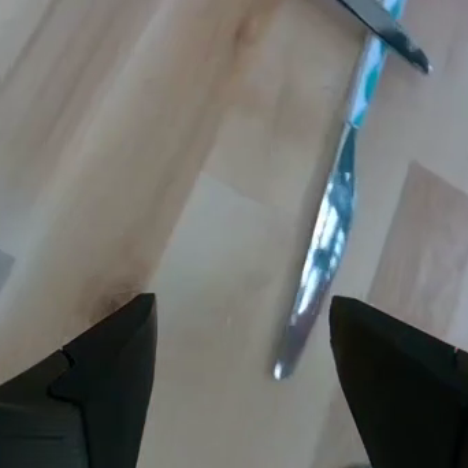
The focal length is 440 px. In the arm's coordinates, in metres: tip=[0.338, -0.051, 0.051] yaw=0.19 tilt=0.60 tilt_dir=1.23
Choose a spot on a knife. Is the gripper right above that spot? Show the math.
Knife: at (330, 234)
Where the gripper would land: (182, 312)
Error right in the picture ≈ 0.063 m
Error up in the picture ≈ 0.032 m
Picture right, in the arm's axes = (cos(yaw), sin(yaw)) = (cos(0.19), sin(0.19)) = (0.982, 0.189)
Picture up, in the arm's axes = (-sin(yaw), cos(yaw)) = (-0.189, 0.982)
Move = error right × picture right + error up × picture up = 0.063 × (0.982, 0.189) + 0.032 × (-0.189, 0.982) = (0.056, 0.043) m
Goal = tip + move = (0.338, -0.051) + (0.056, 0.043) = (0.394, -0.008) m
Length of the move = √(0.056² + 0.043²) = 0.071 m
Lined up (within 0.02 m)? 0.071 ≥ 0.02, so no
